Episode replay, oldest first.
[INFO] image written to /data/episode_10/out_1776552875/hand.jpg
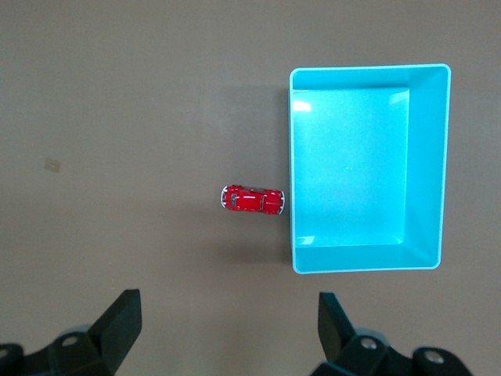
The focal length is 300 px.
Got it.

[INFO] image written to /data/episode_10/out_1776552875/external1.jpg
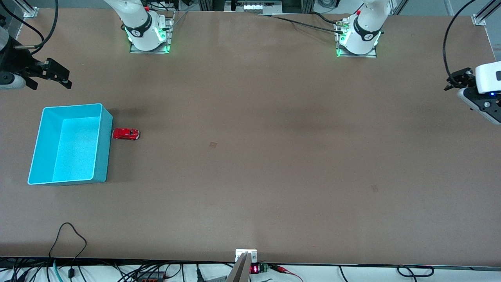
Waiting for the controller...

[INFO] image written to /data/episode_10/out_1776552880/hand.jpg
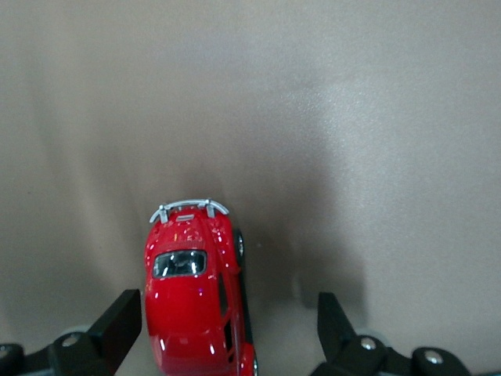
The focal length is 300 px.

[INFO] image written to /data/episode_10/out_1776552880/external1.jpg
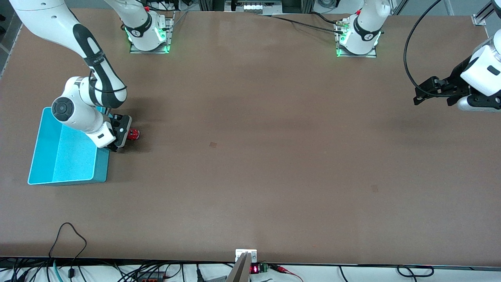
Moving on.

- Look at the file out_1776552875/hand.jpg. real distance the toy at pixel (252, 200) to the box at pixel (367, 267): 222 mm
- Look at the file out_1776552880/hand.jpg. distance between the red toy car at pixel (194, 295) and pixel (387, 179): 104 mm
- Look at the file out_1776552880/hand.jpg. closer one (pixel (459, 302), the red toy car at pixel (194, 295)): The red toy car at pixel (194, 295)
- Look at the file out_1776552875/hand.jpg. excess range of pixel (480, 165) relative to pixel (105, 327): 449 mm
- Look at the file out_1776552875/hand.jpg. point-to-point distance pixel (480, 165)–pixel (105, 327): 668 mm
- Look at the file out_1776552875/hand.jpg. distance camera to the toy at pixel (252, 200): 531 mm
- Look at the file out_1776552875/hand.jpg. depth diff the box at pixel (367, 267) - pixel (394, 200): -76 mm
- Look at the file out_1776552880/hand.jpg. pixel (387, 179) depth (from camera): 147 mm
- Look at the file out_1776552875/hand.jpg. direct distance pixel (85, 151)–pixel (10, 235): 229 mm
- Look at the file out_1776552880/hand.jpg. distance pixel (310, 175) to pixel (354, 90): 45 mm
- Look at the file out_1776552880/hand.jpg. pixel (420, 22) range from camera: 137 mm
